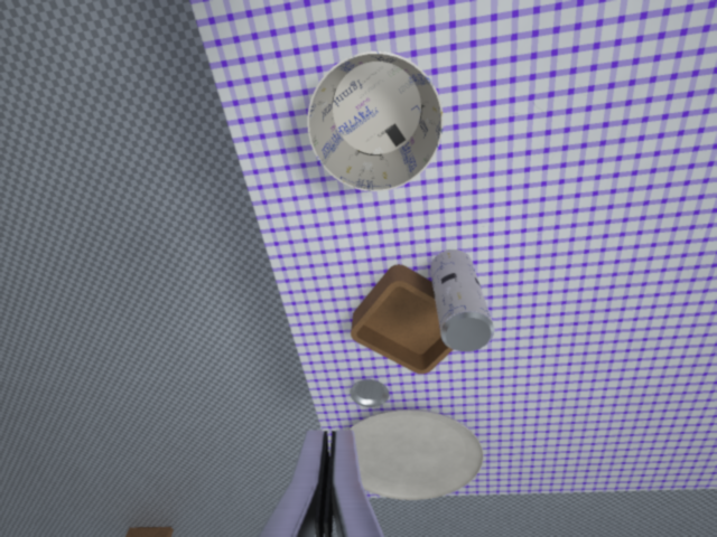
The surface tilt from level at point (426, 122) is 77 deg.
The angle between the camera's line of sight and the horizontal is 58 deg.
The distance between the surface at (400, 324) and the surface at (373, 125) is 270 millimetres.
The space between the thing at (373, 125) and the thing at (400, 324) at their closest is 134 millimetres.
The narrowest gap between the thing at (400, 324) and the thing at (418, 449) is 103 millimetres.
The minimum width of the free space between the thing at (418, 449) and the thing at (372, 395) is 12 millimetres.
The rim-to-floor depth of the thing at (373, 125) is 74 millimetres.
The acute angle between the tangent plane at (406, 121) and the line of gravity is 90 deg.
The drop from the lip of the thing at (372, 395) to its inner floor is 8 millimetres.
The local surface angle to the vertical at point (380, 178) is 8 deg.
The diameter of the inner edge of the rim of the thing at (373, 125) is 118 millimetres.
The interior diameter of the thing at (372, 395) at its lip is 60 millimetres.
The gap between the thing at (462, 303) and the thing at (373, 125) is 126 millimetres.
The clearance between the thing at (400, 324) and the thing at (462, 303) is 6 millimetres.
